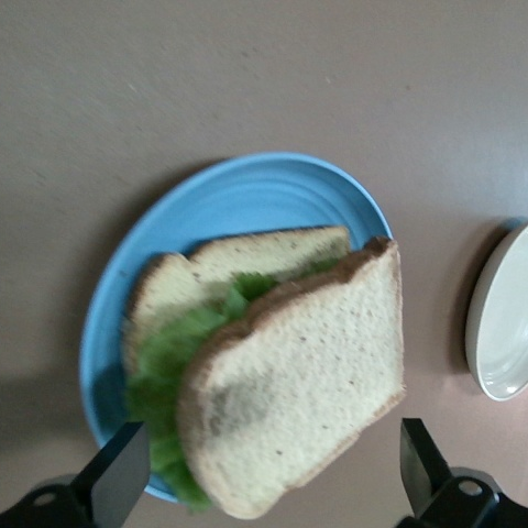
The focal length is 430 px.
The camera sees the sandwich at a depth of 0.20 meters.
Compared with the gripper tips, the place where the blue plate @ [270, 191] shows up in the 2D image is higher.
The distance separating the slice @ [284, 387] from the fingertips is 0.05 meters.
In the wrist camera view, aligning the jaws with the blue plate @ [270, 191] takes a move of 0.01 meters to the left and 0.10 meters up.
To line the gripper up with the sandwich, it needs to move 0.01 meters to the left.
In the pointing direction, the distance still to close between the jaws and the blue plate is 0.08 meters.
